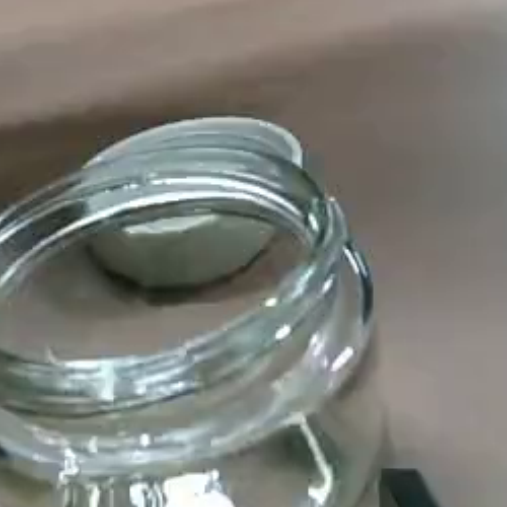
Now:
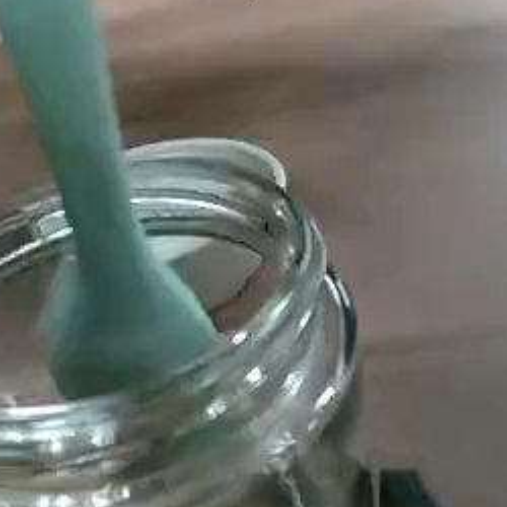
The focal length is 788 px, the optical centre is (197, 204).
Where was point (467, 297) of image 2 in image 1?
[474, 258]
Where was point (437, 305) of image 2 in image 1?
[446, 265]
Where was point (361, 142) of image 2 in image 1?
[374, 120]
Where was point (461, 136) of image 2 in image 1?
[467, 113]
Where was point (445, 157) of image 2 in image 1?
[452, 132]
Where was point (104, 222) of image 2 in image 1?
moved
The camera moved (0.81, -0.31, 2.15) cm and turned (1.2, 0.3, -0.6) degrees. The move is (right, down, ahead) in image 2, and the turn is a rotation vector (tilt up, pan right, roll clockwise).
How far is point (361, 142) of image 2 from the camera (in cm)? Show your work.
In image 1: (374, 120)
Lens distortion: small
Without the rotation = (374, 120) rotated by (-1.2, -0.3, 0.6) degrees = (370, 139)
Shift in x = 370 - 361 = 9 px, too small to triangulate
Depth by eye ≈ 30.9 cm
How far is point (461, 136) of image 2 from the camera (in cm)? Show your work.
In image 1: (467, 113)
Lens distortion: small
Without the rotation = (467, 113) rotated by (-1.2, -0.3, 0.6) degrees = (463, 133)
Shift in y = 133 - 136 = -3 px, too small to triangulate
Depth by eye ≈ 29.5 cm
